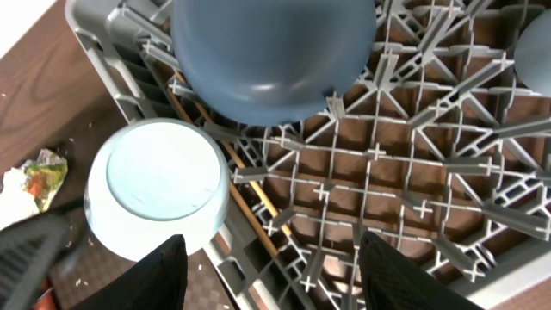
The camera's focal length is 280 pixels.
Which one is closer up, the spot at pixel (x=399, y=266) or the spot at pixel (x=124, y=250)? Use a full sentence. -> Comparing the spot at pixel (x=399, y=266) and the spot at pixel (x=124, y=250), the smaller distance from the camera belongs to the spot at pixel (x=399, y=266).
distance from camera to the spot at pixel (x=403, y=154)? Use a full sentence. -> The estimated depth of the spot at pixel (x=403, y=154) from the camera is 28 cm.
Could you estimate how far the spot at pixel (x=77, y=160) is from the camera? Use a full sentence. -> The distance from the camera to the spot at pixel (x=77, y=160) is 41 cm.
Which lies at a shorter distance from the camera: the spot at pixel (x=118, y=179) or the spot at pixel (x=352, y=189)? Use a full sentence. -> Between the spot at pixel (x=118, y=179) and the spot at pixel (x=352, y=189), the lens is nearest to the spot at pixel (x=118, y=179).
how far apart the spot at pixel (x=77, y=160) and the spot at pixel (x=399, y=266)
Use a full sentence. -> The spot at pixel (x=399, y=266) lies at a distance from the spot at pixel (x=77, y=160) of about 47 cm.
how far is it the spot at pixel (x=124, y=250) to the spot at pixel (x=352, y=189)
Use a full sentence. -> Measured in 3D, the distance from the spot at pixel (x=124, y=250) to the spot at pixel (x=352, y=189) is 21 cm.
From the camera, how far is the spot at pixel (x=312, y=260)? Use a full sentence. -> The depth at the spot at pixel (x=312, y=260) is 26 cm.
